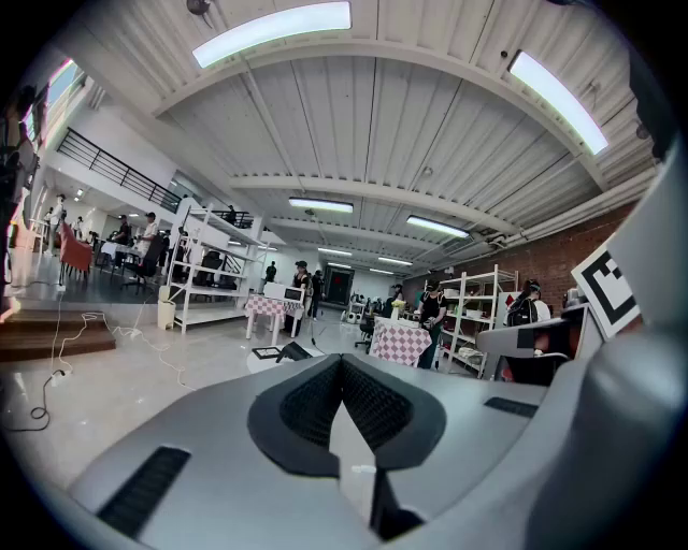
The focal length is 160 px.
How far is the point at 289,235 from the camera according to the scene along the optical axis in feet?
17.63

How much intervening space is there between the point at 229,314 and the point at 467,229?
16.175 feet

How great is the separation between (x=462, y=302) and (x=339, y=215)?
3416 millimetres

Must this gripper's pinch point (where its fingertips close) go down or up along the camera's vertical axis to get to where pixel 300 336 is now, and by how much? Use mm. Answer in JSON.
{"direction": "down", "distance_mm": 1158}

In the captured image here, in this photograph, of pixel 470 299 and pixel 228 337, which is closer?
pixel 228 337

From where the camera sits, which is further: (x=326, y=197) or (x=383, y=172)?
(x=326, y=197)

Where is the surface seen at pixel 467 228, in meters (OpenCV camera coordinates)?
(2.638, -1.031, 2.735)

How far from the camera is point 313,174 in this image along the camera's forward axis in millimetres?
2392

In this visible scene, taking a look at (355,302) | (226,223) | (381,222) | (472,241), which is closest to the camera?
(226,223)

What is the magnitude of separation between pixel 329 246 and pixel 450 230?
3.69m

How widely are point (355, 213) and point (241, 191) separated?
2.58m

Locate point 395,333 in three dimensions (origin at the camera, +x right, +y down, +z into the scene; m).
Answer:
(0.690, 0.673, 1.855)

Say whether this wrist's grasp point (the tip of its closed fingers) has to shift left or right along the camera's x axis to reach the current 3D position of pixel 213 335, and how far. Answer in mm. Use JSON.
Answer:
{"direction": "left", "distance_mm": 1932}

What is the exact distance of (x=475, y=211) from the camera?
7.149 feet

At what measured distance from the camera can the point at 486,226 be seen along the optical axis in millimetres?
2250

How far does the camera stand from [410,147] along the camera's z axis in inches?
60.32

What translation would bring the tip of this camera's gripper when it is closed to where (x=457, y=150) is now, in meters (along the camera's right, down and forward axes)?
(1.374, -1.537, 1.227)

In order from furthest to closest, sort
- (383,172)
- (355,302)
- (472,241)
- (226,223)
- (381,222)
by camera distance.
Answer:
1. (355,302)
2. (381,222)
3. (472,241)
4. (226,223)
5. (383,172)

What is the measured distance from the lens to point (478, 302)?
9.601 ft

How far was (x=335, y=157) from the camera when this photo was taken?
194.2cm

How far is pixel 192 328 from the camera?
2016 mm

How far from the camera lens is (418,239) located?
4.10 meters

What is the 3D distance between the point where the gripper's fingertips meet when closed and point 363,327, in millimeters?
3240

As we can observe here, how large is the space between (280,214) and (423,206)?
11.632 ft

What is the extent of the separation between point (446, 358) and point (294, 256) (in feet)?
17.83

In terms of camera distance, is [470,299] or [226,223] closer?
[226,223]

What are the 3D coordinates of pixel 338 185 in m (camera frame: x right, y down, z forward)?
(-0.003, -1.490, 2.377)
